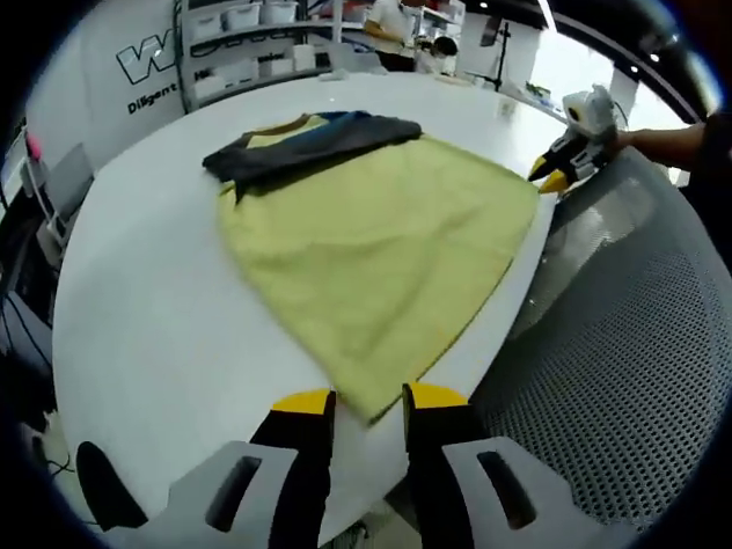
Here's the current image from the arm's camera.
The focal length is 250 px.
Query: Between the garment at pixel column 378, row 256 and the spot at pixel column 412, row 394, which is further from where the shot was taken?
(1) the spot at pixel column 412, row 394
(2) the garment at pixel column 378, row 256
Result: (2)
